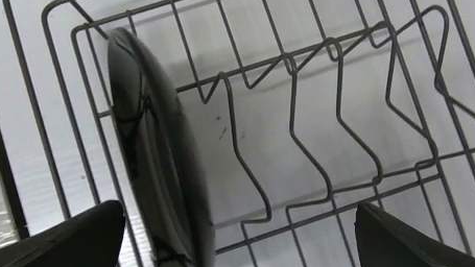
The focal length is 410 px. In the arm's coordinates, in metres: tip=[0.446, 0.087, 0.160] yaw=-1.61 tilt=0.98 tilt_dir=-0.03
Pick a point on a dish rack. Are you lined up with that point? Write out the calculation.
Dish rack: pixel (317, 66)
Going straight down, the gripper lands at: (249, 208)
Gap right in the image: about 0.049 m
Gap up in the image: about 0.103 m
Image right, in the arm's axes = (cos(yaw), sin(yaw)) = (cos(-1.61), sin(-1.61)) = (-0.039, -0.999)
Image up, in the arm's axes = (-sin(yaw), cos(yaw)) = (0.999, -0.039)
Move = gap right * image right + gap up * image up = 0.049 * (-0.039, -0.999) + 0.103 * (0.999, -0.039) = (0.101, -0.053) m
Target = tip + move = (0.446, 0.087) + (0.101, -0.053) = (0.547, 0.034) m
Distance to move = sqrt(0.101^2 + (-0.053)^2) = 0.114 m
Lined up (within 0.02 m)? 0.114 >= 0.02, so no
